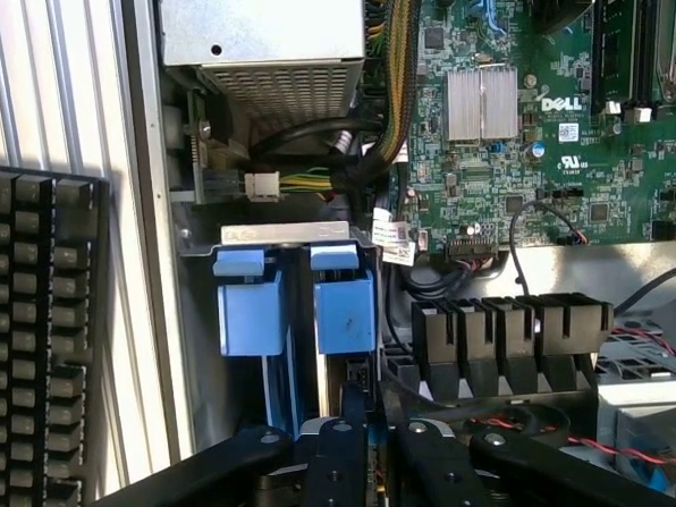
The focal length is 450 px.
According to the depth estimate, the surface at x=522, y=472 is 3.6 inches from the camera.
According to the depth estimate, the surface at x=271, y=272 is 6.4 inches from the camera.
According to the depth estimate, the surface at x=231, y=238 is 6.2 inches from the camera.
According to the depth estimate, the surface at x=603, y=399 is 9.2 inches from the camera.
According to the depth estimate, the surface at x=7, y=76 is 11.7 inches from the camera.
